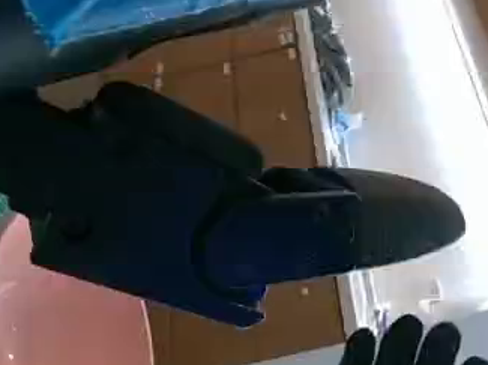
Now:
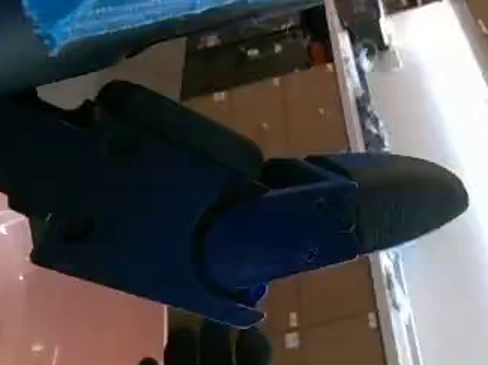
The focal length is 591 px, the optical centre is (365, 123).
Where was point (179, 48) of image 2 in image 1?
out of view
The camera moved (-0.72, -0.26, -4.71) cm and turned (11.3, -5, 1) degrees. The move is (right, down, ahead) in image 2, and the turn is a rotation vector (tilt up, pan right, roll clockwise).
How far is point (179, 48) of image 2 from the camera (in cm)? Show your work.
In image 1: out of view, so can't triangulate
Depth by eye ≈ 294.9 cm
